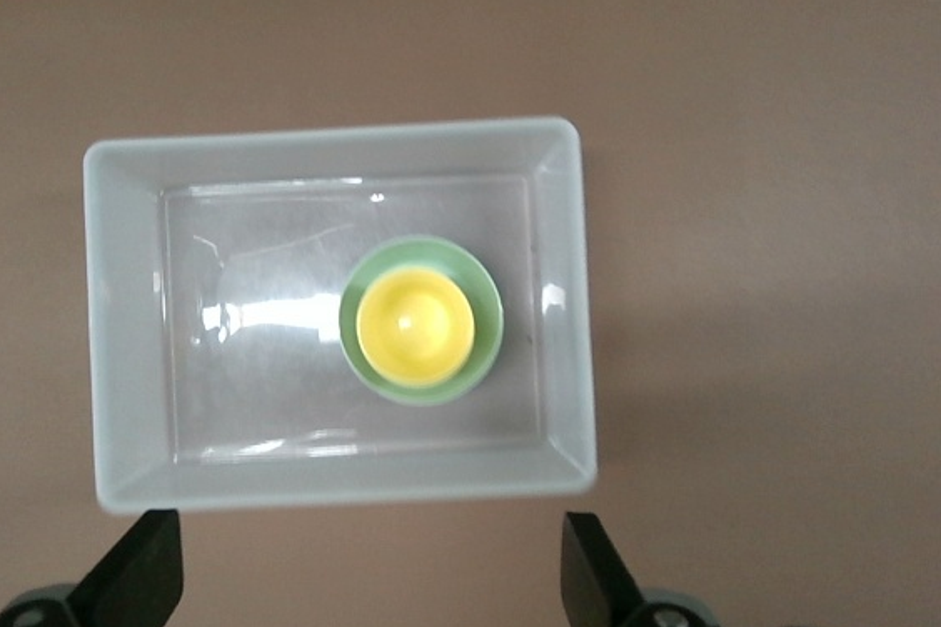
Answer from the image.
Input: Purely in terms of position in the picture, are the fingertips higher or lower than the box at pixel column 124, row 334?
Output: lower
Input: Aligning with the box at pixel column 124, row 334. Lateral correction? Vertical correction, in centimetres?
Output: 18.9 left; 1.9 up
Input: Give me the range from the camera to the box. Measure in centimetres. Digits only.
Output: 44.5
